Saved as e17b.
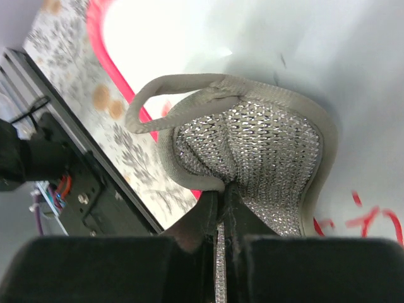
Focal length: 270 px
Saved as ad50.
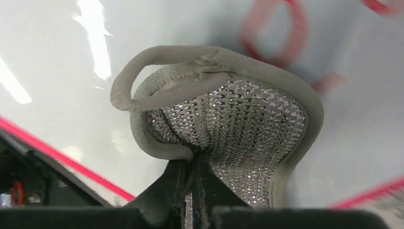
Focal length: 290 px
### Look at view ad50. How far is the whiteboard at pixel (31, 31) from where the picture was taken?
12.1 cm or so.

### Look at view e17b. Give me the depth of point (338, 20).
Around 10.1 cm.

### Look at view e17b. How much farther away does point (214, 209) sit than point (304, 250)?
Estimated 7.2 cm.

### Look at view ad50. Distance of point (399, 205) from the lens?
That's 17.8 cm.

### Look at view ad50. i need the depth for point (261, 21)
It's roughly 11.5 cm from the lens.

